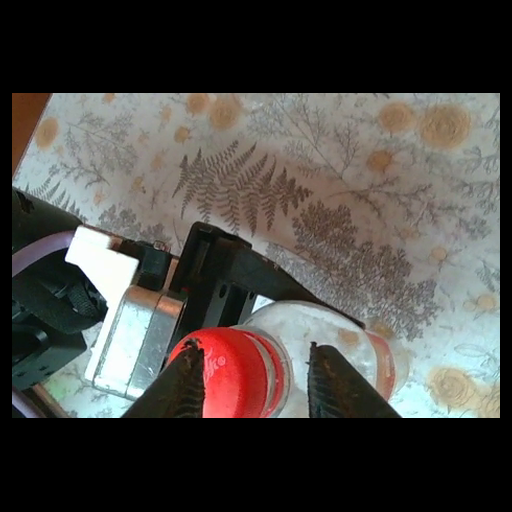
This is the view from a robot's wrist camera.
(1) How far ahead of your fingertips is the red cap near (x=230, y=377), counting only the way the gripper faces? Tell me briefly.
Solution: Estimated 0.9 cm.
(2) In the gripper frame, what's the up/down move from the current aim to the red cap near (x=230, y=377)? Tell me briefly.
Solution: Target offset 1.3 cm down.
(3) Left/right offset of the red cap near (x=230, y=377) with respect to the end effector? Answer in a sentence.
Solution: That's 0.7 cm to the left.
